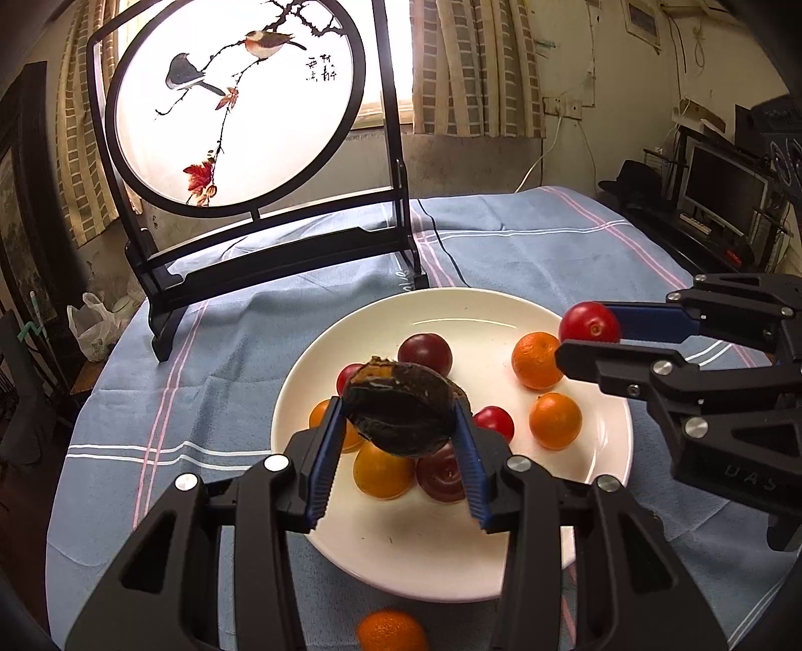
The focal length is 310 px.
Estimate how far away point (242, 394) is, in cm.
25.8
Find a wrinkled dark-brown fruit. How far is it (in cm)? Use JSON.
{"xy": [399, 405], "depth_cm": 9.6}
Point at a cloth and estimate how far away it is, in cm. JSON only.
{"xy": [474, 73], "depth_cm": 61.5}
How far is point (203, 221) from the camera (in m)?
0.921
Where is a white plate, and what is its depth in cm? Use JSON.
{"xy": [410, 546], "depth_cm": 15.0}
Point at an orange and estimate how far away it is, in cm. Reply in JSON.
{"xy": [536, 369], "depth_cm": 21.0}
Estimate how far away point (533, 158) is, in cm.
93.2
